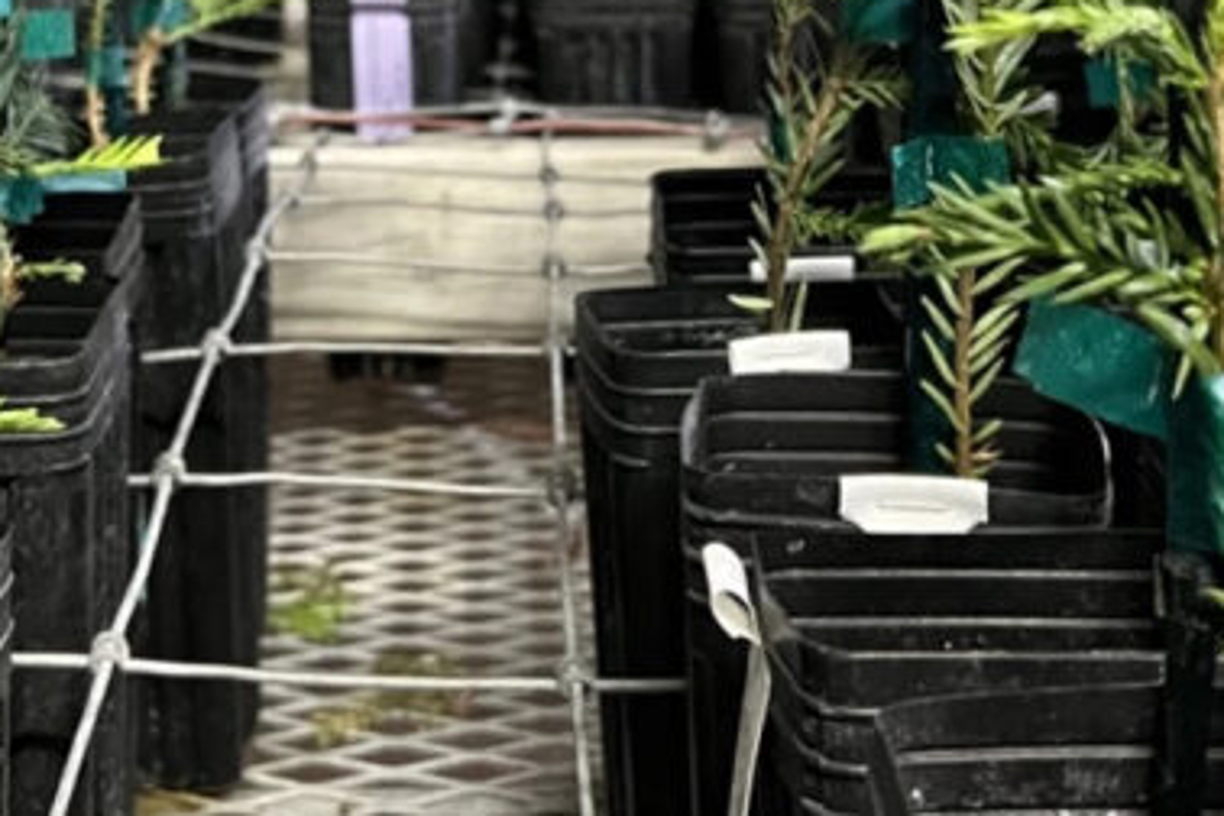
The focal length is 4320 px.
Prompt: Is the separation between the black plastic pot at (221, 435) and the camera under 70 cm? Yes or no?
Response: no

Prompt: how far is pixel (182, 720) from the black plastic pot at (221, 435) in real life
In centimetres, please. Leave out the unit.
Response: 12.4

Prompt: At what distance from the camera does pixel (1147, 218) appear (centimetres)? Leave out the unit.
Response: 102.3

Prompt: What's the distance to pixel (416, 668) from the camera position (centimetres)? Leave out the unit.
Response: 177.8

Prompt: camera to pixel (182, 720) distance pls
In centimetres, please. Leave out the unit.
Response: 164.8

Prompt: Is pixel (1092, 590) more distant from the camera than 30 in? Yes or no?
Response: yes

